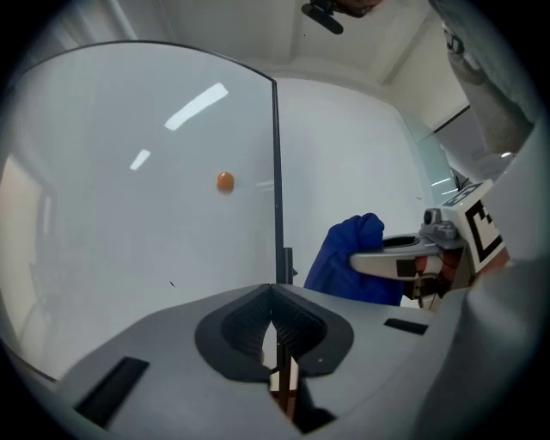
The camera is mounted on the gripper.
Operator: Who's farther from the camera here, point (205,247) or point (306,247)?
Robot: point (306,247)
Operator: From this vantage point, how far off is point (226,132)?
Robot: 23.1 cm
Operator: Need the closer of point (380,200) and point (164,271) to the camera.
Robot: point (164,271)
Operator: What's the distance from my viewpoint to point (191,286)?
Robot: 17.7 cm
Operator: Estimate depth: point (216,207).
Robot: 21.3 cm
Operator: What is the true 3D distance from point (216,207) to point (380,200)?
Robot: 89.4 cm
